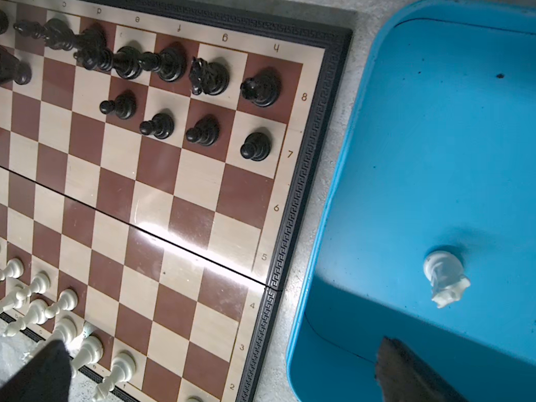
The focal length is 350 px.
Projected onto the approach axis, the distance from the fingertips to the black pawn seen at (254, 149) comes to 4.2in.
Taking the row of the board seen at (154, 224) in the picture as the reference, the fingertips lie below it.
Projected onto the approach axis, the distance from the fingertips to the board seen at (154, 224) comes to 5.3in.
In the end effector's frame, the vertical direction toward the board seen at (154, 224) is down.
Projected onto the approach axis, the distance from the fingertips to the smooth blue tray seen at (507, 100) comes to 3.8in.
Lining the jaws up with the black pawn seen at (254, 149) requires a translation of 0.8in right and 0.4in up.
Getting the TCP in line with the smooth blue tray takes 5.4in right and 1.5in up.
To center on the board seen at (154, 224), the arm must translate left.
